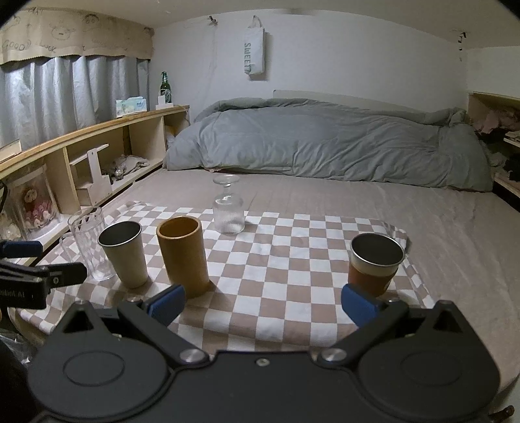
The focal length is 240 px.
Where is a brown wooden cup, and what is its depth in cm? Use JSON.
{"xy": [183, 255], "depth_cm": 33.3}
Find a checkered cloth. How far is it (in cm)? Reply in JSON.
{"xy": [286, 267], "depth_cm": 44.4}
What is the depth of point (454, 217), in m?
0.762
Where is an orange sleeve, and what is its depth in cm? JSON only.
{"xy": [369, 280], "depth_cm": 30.7}
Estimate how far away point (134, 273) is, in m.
0.368
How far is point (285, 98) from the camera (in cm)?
131.4
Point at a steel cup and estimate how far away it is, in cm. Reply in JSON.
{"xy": [125, 254], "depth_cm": 34.0}
